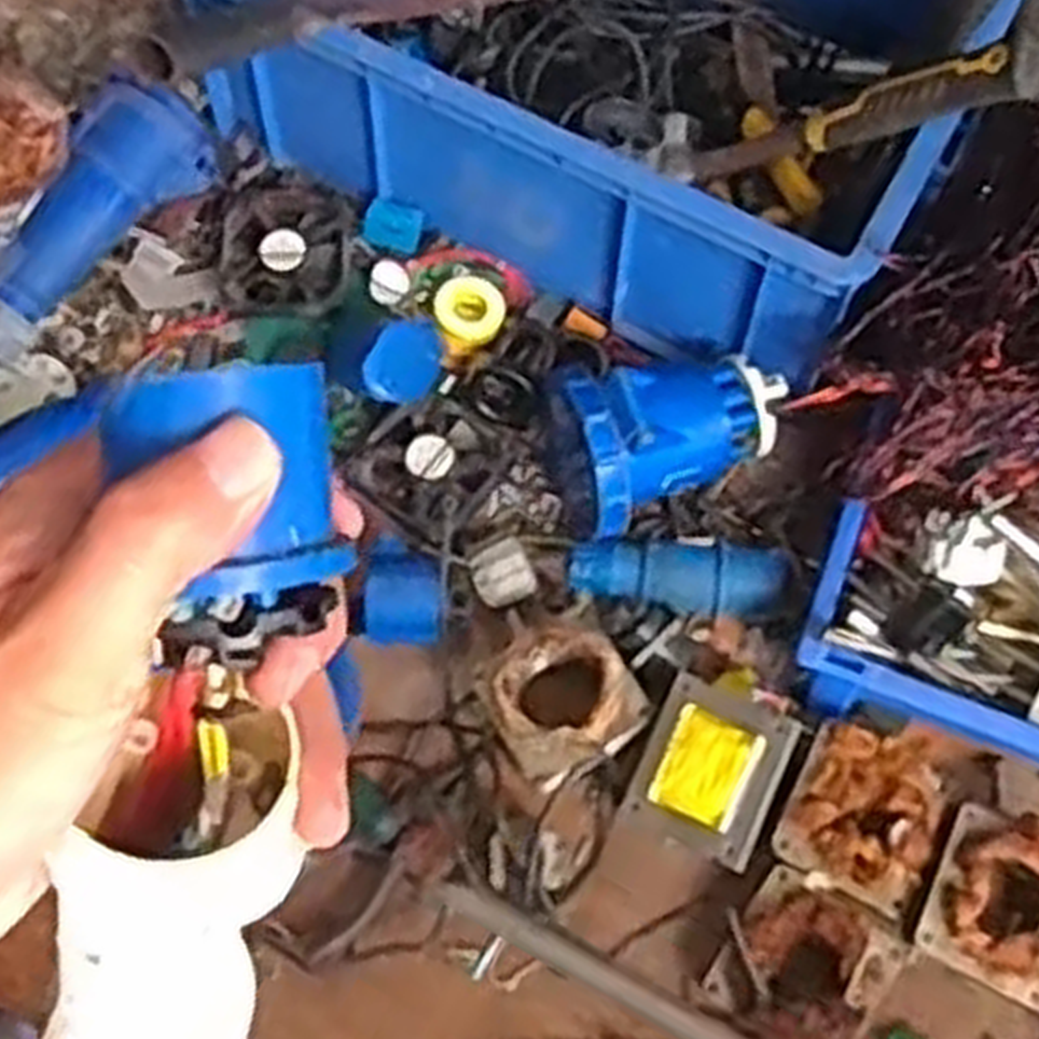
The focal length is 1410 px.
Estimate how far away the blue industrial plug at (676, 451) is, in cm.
87.3
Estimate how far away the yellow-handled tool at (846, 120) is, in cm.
88.5
